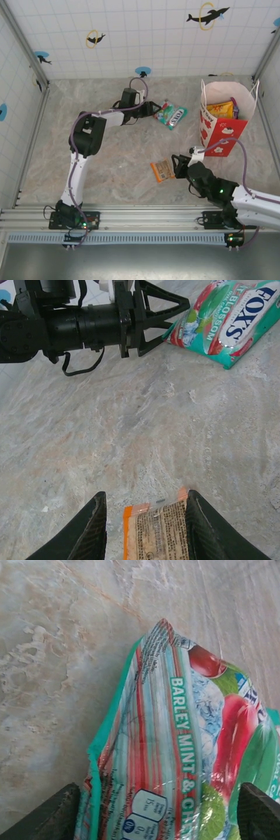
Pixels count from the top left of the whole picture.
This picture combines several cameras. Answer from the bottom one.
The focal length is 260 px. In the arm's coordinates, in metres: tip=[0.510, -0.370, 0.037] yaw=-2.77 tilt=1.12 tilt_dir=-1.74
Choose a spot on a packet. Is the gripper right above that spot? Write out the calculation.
Packet: at (190, 720)
Where the gripper would land: (159, 797)
Offset right in the picture ≈ 0.006 m
Offset up in the picture ≈ 0.029 m
Picture right, in the arm's axes = (cos(yaw), sin(yaw)) = (cos(-2.77), sin(-2.77)) = (-0.932, -0.363)
Picture up, in the arm's axes = (-sin(yaw), cos(yaw)) = (0.363, -0.932)
Move = offset right × picture right + offset up × picture up = 0.006 × (-0.932, -0.363) + 0.029 × (0.363, -0.932) = (0.005, -0.029) m
New position = tip + move = (0.510, -0.370) + (0.005, -0.029) = (0.515, -0.399) m
Length of the move = √(0.005² + (-0.029)²) = 0.029 m
Lined up (within 0.02 m)? 0.029 ≥ 0.02, so no
